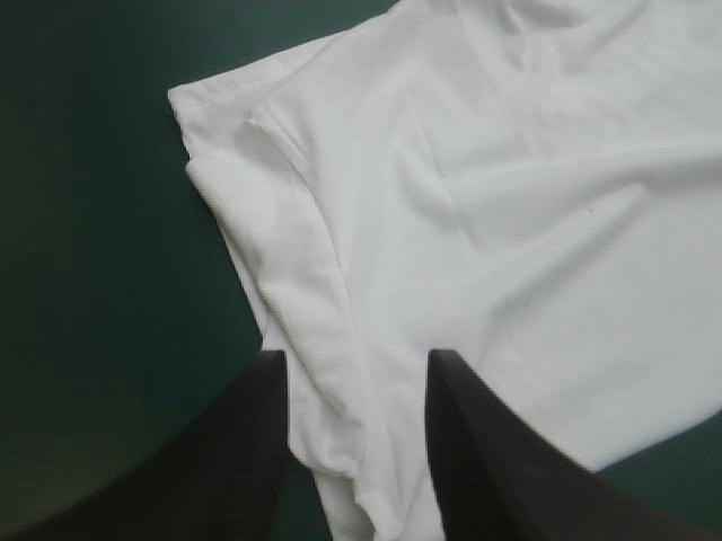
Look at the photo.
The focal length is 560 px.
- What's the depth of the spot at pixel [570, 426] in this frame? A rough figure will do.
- roughly 32 cm
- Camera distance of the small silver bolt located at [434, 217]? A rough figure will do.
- There isn't a small silver bolt in this view.
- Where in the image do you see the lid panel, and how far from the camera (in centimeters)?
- I don't see any lid panel in this image.
